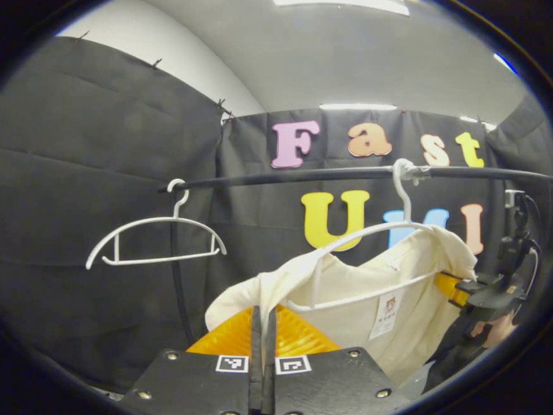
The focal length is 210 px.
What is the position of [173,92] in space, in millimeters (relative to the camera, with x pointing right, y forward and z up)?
(-621, 932, 816)

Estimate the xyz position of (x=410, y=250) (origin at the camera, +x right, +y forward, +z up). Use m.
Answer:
(0.174, 0.212, -0.062)

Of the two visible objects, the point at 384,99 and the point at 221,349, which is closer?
the point at 221,349

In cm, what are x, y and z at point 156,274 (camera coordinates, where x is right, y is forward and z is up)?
(-55.0, 76.2, -35.9)

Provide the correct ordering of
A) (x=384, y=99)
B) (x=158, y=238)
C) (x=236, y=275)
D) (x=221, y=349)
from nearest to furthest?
(x=221, y=349) → (x=158, y=238) → (x=236, y=275) → (x=384, y=99)

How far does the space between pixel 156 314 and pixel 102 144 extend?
0.904 m

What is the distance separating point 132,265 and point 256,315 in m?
0.837

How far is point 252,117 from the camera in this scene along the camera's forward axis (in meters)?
1.289

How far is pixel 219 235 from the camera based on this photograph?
105.5 cm

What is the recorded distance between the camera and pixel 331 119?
1.091 meters

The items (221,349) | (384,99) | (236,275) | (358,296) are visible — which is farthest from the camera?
(384,99)

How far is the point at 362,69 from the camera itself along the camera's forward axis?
5.254ft

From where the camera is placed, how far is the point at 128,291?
611 mm

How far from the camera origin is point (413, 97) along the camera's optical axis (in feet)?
5.599

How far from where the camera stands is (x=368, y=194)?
909mm

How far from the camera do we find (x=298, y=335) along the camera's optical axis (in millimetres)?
93

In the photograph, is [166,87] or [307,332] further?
[166,87]

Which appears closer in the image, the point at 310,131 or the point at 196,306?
the point at 196,306

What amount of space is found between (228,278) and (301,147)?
3.010 ft

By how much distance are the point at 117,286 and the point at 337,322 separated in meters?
0.855

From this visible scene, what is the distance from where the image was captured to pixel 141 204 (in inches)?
28.83

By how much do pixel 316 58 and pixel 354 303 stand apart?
8.184 feet

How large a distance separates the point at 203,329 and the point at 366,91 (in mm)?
3086
